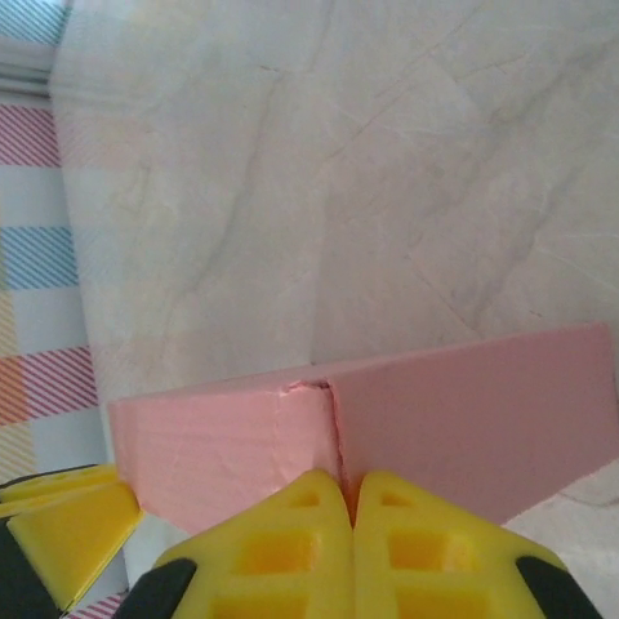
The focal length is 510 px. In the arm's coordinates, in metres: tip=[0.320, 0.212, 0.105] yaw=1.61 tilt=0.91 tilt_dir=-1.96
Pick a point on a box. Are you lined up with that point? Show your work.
Box: at (455, 413)
Going straight down, the gripper lands at: (433, 468)
Error right in the image ≈ 0.001 m
Error up in the image ≈ 0.011 m
Image right, in the arm's axes = (cos(yaw), sin(yaw)) = (cos(1.61), sin(1.61)) = (-0.039, 0.999)
Image up, in the arm's axes = (-sin(yaw), cos(yaw)) = (-0.999, -0.039)
Move = error right × image right + error up × image up = 0.001 × (-0.039, 0.999) + 0.011 × (-0.999, -0.039) = (-0.011, 0.001) m
Target = tip + move = (0.320, 0.212) + (-0.011, 0.001) = (0.309, 0.213) m
Length of the move = √((-0.011)² + 0.001²) = 0.011 m
Lined up (within 0.02 m)? 0.011 < 0.02, so yes
